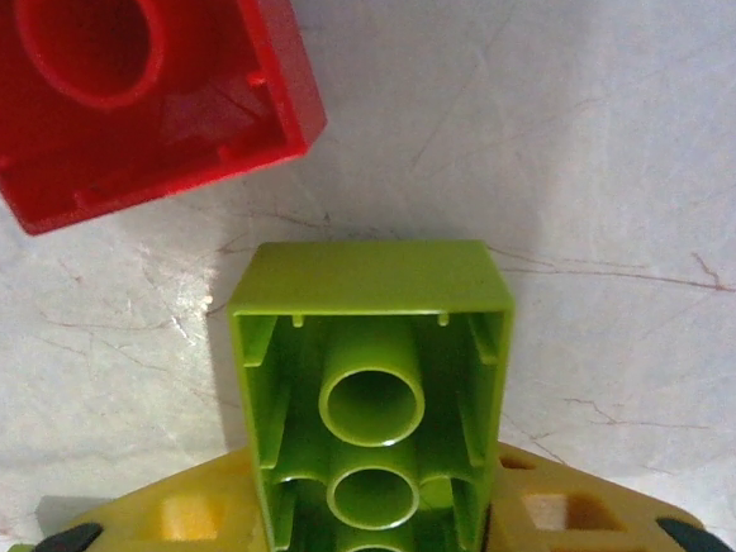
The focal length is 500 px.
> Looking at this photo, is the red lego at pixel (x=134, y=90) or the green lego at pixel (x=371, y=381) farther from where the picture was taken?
The green lego is further away.
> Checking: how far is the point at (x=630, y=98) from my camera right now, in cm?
Somewhere near 7 cm.
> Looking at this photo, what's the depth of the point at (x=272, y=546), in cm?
Roughly 7 cm from the viewpoint.
